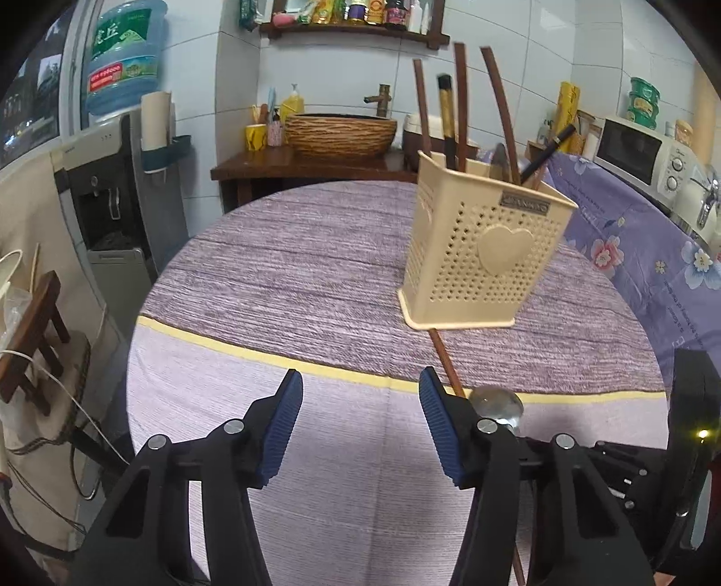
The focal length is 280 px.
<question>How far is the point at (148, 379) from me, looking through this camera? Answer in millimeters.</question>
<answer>The point at (148, 379) sits about 185 mm away.</answer>
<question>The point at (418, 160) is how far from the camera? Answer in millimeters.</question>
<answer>724 mm.</answer>
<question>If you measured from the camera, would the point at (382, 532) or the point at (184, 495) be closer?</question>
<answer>The closer one is the point at (184, 495).</answer>
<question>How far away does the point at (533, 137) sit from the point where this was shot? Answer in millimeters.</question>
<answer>1003 mm, roughly.</answer>
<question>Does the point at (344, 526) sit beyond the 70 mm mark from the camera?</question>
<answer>yes</answer>
